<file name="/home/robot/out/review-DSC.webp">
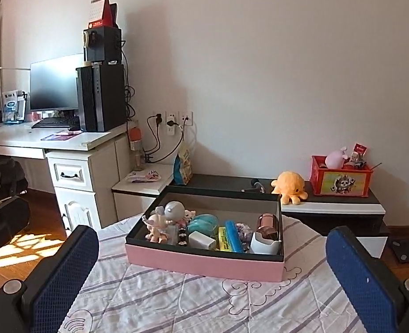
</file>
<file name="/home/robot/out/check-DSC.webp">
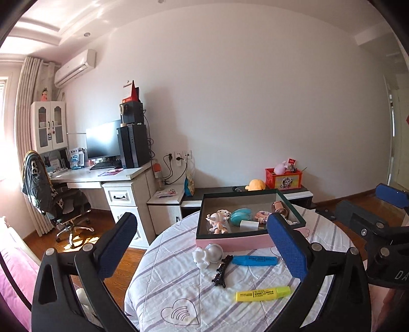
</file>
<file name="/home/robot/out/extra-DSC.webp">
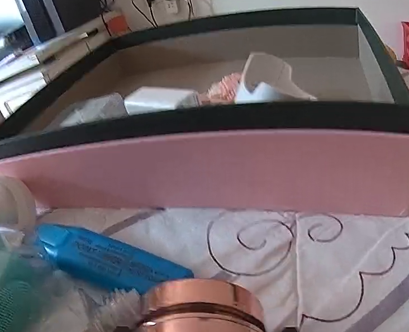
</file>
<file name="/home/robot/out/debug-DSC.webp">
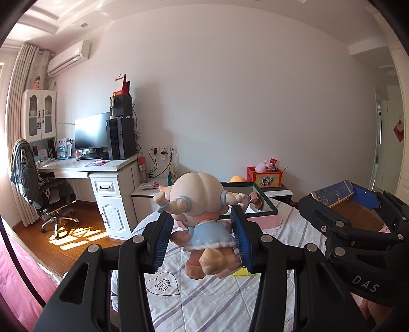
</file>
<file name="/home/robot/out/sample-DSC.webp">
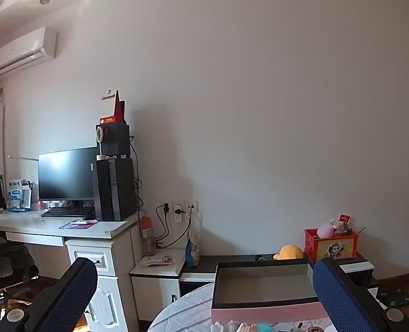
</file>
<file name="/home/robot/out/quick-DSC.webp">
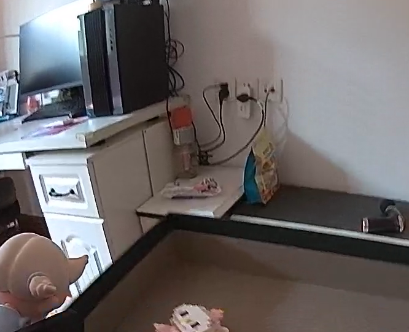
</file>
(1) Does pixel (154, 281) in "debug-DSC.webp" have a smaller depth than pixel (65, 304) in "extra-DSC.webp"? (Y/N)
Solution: N.
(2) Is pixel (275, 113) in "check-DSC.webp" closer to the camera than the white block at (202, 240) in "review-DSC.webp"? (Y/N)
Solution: N.
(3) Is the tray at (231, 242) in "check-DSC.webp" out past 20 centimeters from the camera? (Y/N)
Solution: Y.
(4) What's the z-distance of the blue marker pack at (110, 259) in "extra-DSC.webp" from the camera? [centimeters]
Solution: 15.4 centimeters.
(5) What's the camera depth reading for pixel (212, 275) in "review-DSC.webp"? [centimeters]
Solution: 45.3 centimeters.
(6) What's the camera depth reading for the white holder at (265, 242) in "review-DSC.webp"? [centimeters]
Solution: 47.5 centimeters.
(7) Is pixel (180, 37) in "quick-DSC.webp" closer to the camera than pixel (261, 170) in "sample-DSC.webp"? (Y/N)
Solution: Y.
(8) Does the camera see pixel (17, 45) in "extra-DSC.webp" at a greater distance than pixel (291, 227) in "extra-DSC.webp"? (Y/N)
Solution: Y.
